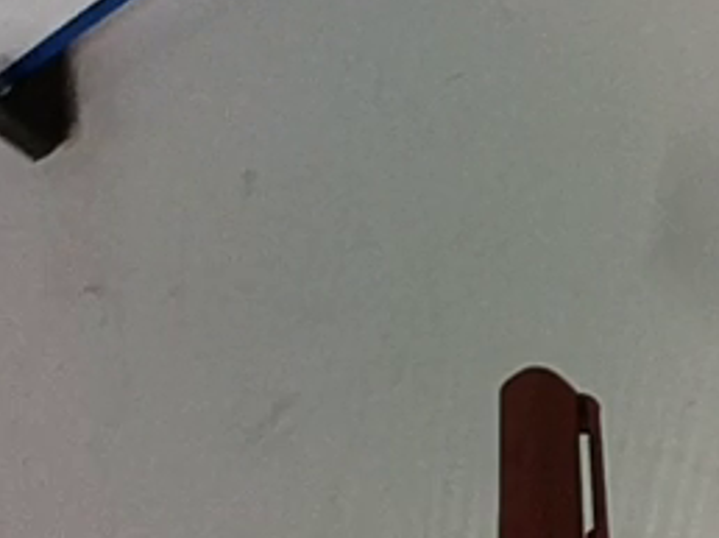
1. How far back from the surface at (475, 455) is the surface at (45, 352) along the optical axis?
0.09 m more distance.
2. How far back from the surface at (717, 441) is the surface at (143, 255) along the optical axis?
0.10 m more distance.
3. camera to the surface at (494, 241) distance pls
Its depth is about 0.22 m.
4. From this vantage point, how far off is the surface at (461, 62)?
Its depth is about 0.22 m.
5. Depth to the surface at (645, 1), please.
The surface at (645, 1) sits about 0.19 m away.
